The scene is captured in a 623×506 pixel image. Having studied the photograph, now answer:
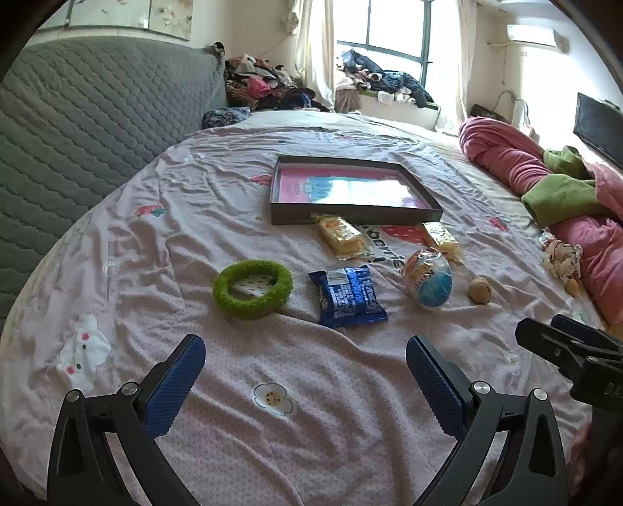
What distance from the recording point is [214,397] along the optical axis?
0.531ft

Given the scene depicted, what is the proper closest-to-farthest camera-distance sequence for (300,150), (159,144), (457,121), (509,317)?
(509,317) → (300,150) → (159,144) → (457,121)

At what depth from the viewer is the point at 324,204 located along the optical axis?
35.5cm

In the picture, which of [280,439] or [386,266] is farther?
[386,266]

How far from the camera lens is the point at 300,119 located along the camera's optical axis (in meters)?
1.165

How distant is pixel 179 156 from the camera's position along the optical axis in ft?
1.932

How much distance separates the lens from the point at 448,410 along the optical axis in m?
0.063

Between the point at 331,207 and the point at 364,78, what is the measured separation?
2.899 metres

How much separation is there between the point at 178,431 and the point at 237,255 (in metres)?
0.214

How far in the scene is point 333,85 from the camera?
201.0 cm

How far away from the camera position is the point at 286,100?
5.240 ft

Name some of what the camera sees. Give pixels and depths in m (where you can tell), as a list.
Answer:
- round clear-wrapped blue-and-white ball-shaped treat (427, 281)
- shallow dark cardboard tray (280, 187)
- fuzzy green fabric ring (252, 289)
- blue foil snack packet (347, 297): 0.234 m
- pink patterned bedsheet (312, 448): 0.138 m

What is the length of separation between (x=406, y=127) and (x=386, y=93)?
1.477 m

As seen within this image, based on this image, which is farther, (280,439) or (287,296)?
(287,296)

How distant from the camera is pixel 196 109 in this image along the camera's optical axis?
3.115 ft

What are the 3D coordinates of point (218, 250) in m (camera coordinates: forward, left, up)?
(0.298, 0.117, 0.021)

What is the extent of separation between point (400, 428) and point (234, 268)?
0.720 ft

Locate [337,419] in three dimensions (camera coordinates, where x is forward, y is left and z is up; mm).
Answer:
(156, -22, -115)
